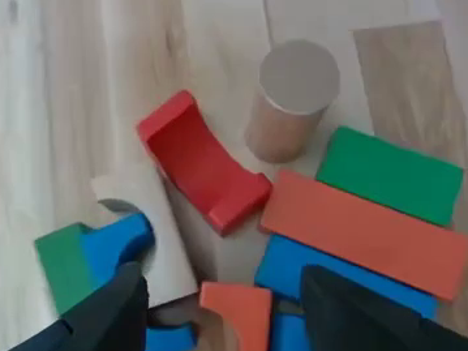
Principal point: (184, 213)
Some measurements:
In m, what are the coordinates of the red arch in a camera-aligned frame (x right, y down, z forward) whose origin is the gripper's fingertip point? -0.002, -0.039, 0.091
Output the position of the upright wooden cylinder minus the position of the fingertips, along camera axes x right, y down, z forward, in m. 0.031, -0.062, 0.045
